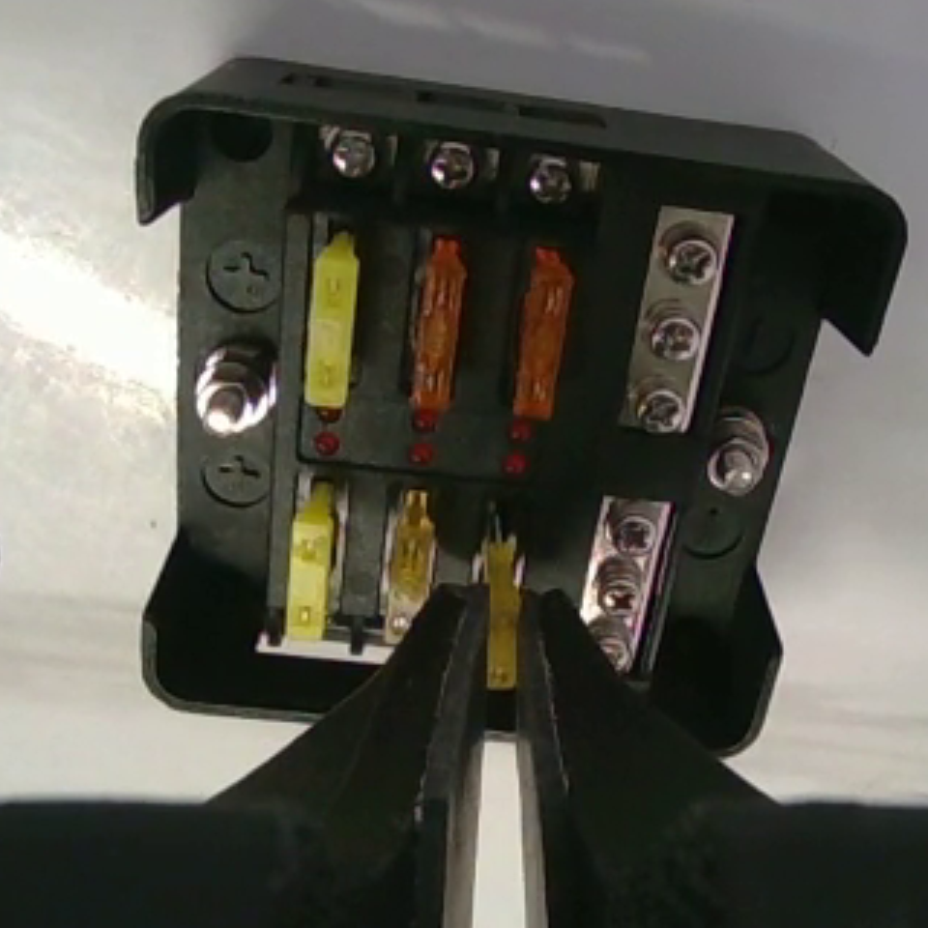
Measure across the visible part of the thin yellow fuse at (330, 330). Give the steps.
Physical span ≈ 2.2 cm
Endpoints: (324, 408), (338, 234)
Span in pixels = √((338 − 324)² + (408 − 234)²) = 175 px
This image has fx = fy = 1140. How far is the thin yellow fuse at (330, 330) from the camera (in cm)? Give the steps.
Distance from the camera = focal length × physical span ÷ span in pixels = 1140 × 2.2 ÷ 175 = 14.3 cm
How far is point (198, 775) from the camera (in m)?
0.205
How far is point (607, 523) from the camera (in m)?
0.154
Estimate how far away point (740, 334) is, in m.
0.147
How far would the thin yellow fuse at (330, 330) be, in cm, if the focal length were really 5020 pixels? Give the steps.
Distance from the camera = focal length × physical span ÷ span in pixels = 5020 × 2.2 ÷ 175 = 63.1 cm
